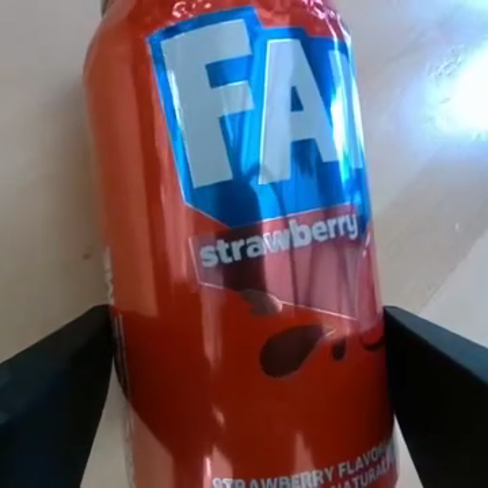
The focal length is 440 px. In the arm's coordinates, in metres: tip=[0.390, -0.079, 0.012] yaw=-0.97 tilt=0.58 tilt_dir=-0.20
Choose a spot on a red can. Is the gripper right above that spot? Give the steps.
Red can: pixel (237, 258)
Where the gripper would land: (234, 324)
Gap right in the image ≈ -0.017 m
Gap up in the image ≈ 0.016 m
Image right, in the arm's axes = (cos(yaw), sin(yaw)) = (cos(-0.97), sin(-0.97)) = (0.565, -0.825)
Image up, in the arm's axes = (-sin(yaw), cos(yaw)) = (0.825, 0.565)
Move = gap right × image right + gap up × image up = -0.017 × (0.565, -0.825) + 0.016 × (0.825, 0.565) = (0.004, 0.023) m
New position = tip + move = (0.390, -0.079) + (0.004, 0.023) = (0.394, -0.056) m
Length of the move = √(0.004² + 0.023²) = 0.023 m
Lined up (within 0.02 m)? 0.023 ≥ 0.02, so no
